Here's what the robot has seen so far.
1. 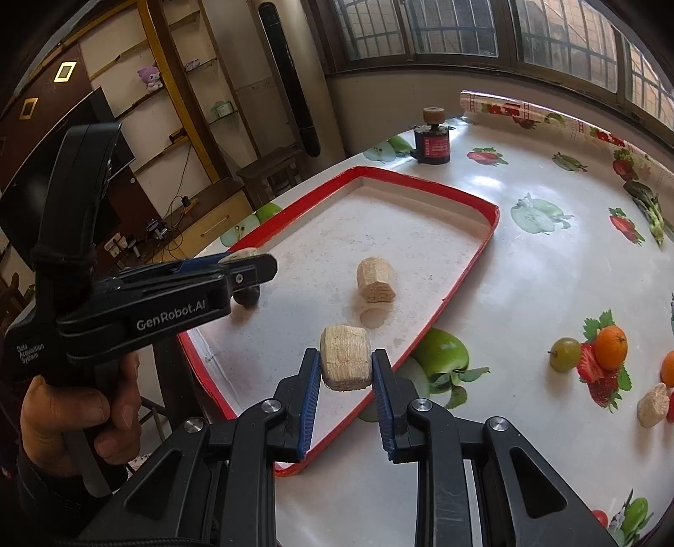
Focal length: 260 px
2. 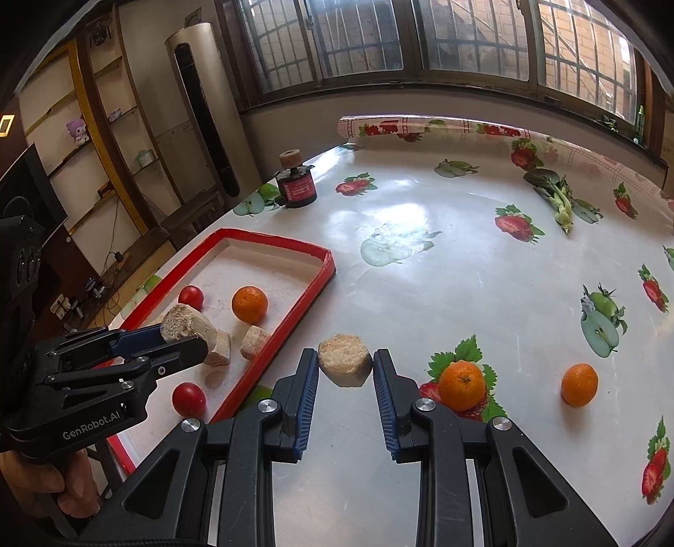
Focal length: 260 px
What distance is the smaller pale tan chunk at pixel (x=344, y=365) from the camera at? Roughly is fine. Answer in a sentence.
The distance between the lens and the smaller pale tan chunk at pixel (x=344, y=365) is 12 centimetres.
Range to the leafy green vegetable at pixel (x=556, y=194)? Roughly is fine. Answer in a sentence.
Seen from the camera, the leafy green vegetable at pixel (x=556, y=194) lies at a depth of 30 centimetres.
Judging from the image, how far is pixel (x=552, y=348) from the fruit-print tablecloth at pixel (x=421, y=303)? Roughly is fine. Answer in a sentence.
The real-world distance between pixel (x=552, y=348) and the fruit-print tablecloth at pixel (x=421, y=303) is approximately 14 centimetres.
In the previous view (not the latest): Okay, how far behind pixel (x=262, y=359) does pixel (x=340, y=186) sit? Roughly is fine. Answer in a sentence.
The depth of pixel (x=340, y=186) exceeds that of pixel (x=262, y=359) by 13 centimetres.
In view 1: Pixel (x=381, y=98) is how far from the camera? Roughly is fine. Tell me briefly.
The distance from the camera to pixel (x=381, y=98) is 143 centimetres.
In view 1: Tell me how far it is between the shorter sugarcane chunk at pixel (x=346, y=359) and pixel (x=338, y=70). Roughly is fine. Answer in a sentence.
Going straight from the shorter sugarcane chunk at pixel (x=346, y=359) to pixel (x=338, y=70) covers 223 centimetres.
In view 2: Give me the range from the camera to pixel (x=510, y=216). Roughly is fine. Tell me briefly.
Along the camera's viewing axis, pixel (x=510, y=216) is 31 centimetres out.
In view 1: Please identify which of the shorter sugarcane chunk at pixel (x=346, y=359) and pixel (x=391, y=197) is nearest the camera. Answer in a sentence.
Of the shorter sugarcane chunk at pixel (x=346, y=359) and pixel (x=391, y=197), the lower depth value goes to the shorter sugarcane chunk at pixel (x=346, y=359).
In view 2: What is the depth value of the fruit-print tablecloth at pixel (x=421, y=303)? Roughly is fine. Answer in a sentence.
Seen from the camera, the fruit-print tablecloth at pixel (x=421, y=303) lies at a depth of 24 centimetres.
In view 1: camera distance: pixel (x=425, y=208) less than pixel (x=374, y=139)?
Yes
